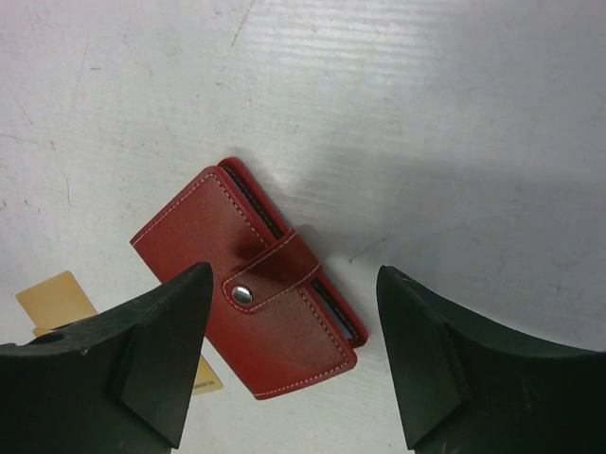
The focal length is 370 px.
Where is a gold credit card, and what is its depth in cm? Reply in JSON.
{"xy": [55, 303], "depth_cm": 26.9}
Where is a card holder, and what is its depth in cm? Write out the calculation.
Position in the image: (282, 326)
Edge pixels: (178, 194), (326, 378)
Span in the image = √((326 − 178)² + (378 − 194)²) = 236 px
True span ≈ 10.4 cm
Distance = focal length × true span ÷ span in the image = 370 × 10.4 ÷ 236 = 16.3 cm
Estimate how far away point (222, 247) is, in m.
0.158
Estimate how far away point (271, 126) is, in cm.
14.9
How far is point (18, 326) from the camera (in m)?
0.307
